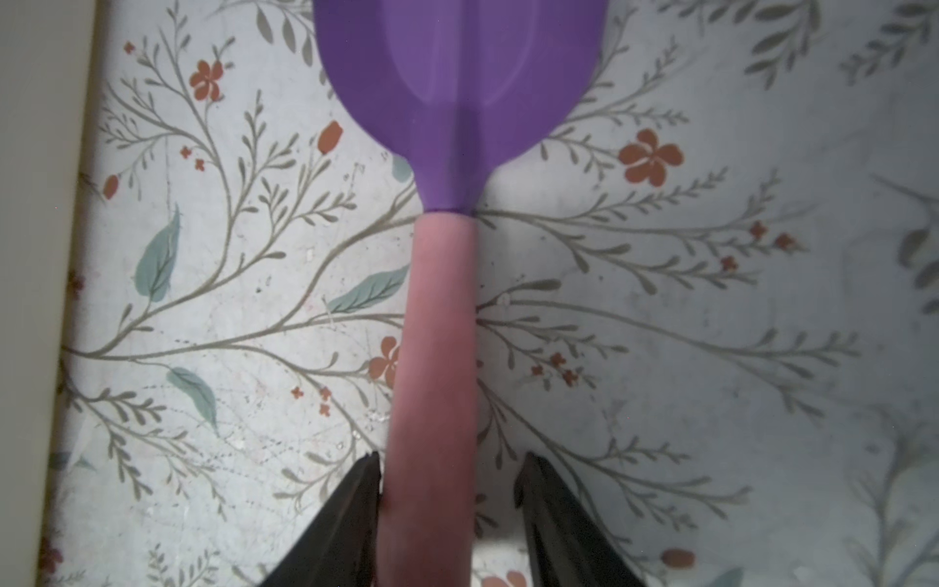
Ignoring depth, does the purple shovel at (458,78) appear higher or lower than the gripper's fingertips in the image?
higher
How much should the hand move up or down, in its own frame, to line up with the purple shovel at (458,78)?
up 9.6 centimeters
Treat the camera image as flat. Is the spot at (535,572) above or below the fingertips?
below
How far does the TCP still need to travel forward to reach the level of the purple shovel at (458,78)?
4.5 centimeters
